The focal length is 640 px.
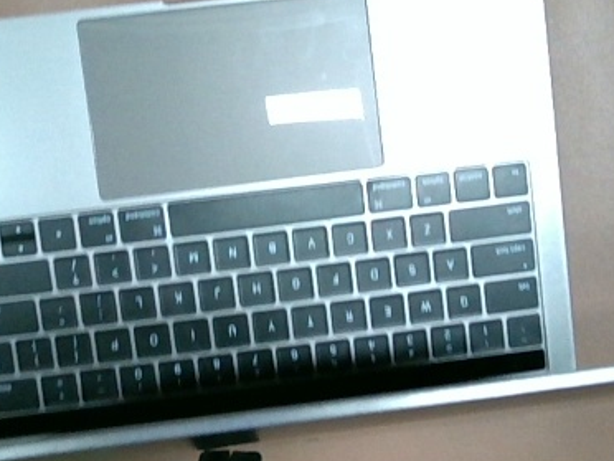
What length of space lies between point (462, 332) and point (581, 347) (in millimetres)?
62

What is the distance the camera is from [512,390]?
0.317 metres

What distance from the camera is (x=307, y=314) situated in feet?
1.001

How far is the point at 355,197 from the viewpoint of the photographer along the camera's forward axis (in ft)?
1.003

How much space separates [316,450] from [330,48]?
0.193 m

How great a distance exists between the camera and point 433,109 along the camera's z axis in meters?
0.309

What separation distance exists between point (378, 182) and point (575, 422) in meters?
0.156

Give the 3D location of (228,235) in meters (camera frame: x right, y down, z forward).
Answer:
(-0.037, 0.002, 0.301)

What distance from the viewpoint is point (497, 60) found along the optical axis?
0.311m

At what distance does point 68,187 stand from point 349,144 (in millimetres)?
133

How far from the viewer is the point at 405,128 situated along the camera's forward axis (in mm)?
308

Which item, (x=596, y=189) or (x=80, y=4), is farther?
(x=596, y=189)

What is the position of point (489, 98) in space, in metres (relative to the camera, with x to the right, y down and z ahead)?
(0.086, -0.063, 0.311)

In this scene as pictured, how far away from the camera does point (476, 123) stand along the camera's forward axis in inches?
12.24

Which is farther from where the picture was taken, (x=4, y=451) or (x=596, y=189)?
(x=596, y=189)

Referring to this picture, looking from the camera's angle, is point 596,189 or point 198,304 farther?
point 596,189

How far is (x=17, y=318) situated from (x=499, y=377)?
233 millimetres

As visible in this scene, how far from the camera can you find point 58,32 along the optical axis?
29.2 cm

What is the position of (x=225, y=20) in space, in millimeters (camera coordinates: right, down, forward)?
(-38, -98, 299)

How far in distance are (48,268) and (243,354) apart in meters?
0.100

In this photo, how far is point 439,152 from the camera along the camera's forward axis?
1.016 ft
